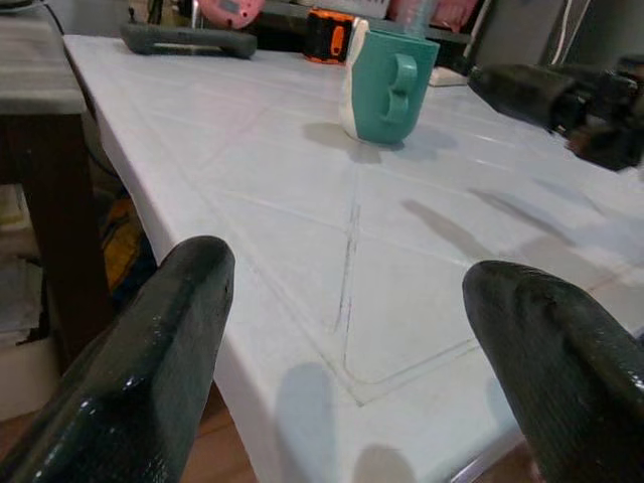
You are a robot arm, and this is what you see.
Say whether the surface at (350,461) sits closer to the lens than the surface at (3,115) does. (yes/no) yes
How far is the surface at (350,461) to the surface at (372,223)? 15.8 cm
Out of the surface at (596,126) and the surface at (208,83), which is closer in? the surface at (596,126)
Do you think the surface at (372,223) or the surface at (298,267) is closer to the camera? the surface at (298,267)
Depth estimate for the surface at (491,90), please. 27.2 cm
